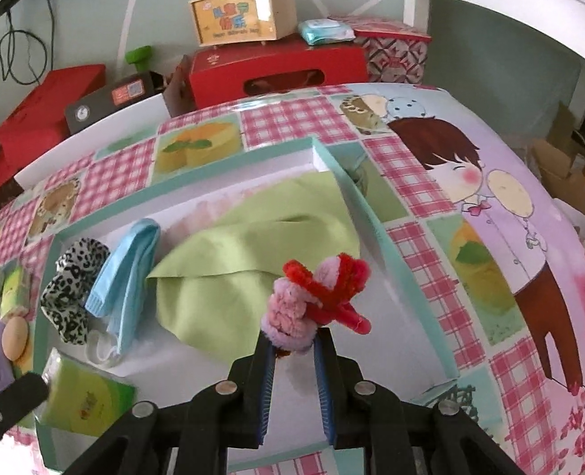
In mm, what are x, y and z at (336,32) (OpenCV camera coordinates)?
(85, -405, 423)

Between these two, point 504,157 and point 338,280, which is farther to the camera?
point 504,157

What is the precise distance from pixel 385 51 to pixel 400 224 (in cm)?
49.8

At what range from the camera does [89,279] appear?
17.5cm

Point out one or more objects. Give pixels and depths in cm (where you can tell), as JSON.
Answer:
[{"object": "green tissue pack", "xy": [84, 395]}, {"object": "green cloth", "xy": [250, 257], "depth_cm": 15.5}, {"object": "blue face mask", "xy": [125, 279], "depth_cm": 15.3}]

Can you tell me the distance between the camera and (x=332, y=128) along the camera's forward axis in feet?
1.01

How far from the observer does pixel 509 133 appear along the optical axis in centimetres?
92.7

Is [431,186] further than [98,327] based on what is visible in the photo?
Yes

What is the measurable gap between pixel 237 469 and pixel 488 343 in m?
0.17

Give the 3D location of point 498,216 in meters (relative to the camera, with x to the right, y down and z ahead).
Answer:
(0.190, -0.024, 0.202)

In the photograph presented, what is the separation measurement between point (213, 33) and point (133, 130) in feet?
0.96

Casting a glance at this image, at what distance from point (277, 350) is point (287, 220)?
89 mm

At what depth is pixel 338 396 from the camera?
0.07 meters

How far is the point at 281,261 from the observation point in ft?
0.52

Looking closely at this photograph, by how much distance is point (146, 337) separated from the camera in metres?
0.17

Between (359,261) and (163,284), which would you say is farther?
(163,284)

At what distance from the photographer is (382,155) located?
27.3 cm

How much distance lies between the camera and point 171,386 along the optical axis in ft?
0.49
